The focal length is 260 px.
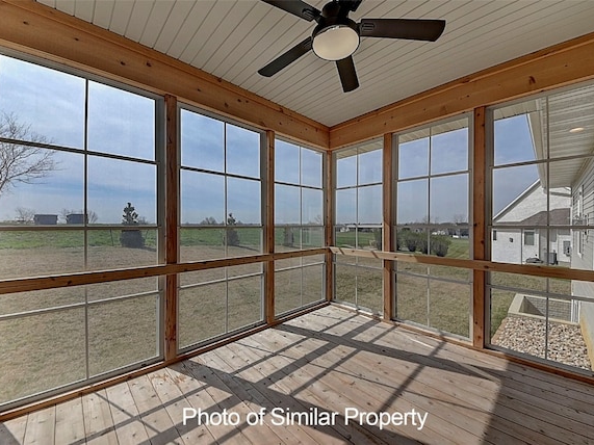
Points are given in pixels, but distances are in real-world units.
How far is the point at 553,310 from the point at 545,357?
45 cm

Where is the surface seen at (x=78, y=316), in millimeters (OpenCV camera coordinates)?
(-1767, 765, 2197)

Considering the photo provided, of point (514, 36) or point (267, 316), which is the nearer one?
point (514, 36)

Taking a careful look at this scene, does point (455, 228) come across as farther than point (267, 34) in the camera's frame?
Yes

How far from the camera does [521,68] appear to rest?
7.93 feet

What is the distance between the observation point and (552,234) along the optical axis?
7.73ft

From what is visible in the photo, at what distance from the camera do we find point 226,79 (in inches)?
115

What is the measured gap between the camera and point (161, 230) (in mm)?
2589

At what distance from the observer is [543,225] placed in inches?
94.1

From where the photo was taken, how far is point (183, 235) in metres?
2.74

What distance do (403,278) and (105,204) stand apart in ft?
11.1

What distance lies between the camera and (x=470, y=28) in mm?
2036

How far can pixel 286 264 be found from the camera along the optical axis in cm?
381

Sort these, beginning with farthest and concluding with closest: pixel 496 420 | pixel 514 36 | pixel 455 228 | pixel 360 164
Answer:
pixel 360 164
pixel 455 228
pixel 514 36
pixel 496 420

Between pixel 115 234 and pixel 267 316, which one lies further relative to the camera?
pixel 267 316

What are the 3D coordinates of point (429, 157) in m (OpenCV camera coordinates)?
(1.64, -0.80, 3.19)

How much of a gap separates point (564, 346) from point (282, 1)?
357 centimetres

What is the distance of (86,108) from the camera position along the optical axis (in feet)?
7.35

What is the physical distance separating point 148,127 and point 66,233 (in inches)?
45.4

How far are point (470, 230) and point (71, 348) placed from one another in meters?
3.87

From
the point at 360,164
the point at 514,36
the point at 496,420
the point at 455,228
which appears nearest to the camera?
the point at 496,420

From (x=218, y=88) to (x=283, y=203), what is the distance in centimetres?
162

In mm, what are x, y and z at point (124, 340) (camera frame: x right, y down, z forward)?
(-1530, 1052, 2394)
